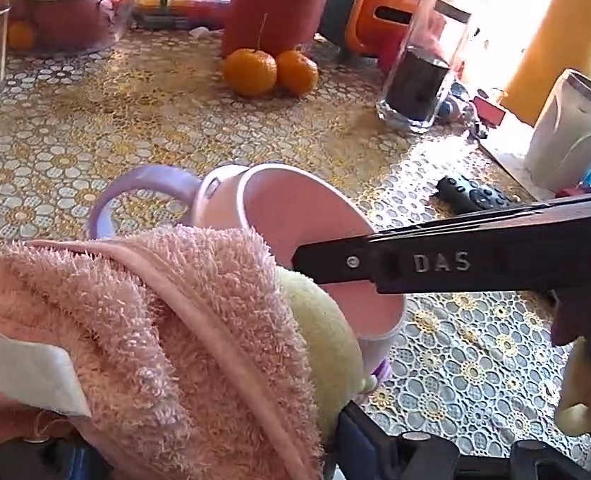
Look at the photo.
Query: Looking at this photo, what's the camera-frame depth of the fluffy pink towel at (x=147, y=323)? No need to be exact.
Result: 11 cm
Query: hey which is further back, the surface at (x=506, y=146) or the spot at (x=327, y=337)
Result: the surface at (x=506, y=146)
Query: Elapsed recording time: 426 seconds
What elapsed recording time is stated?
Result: The stated elapsed recording time is 426 seconds.
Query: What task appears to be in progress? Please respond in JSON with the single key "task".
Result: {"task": "handling a pink cup with a towel"}
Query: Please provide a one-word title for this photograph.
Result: Tabletop
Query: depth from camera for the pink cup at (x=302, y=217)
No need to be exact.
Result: 23 cm
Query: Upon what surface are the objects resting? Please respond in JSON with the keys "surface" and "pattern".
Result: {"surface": "covered tabletop", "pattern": "floral"}
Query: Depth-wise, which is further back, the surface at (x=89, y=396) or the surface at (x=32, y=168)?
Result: the surface at (x=32, y=168)
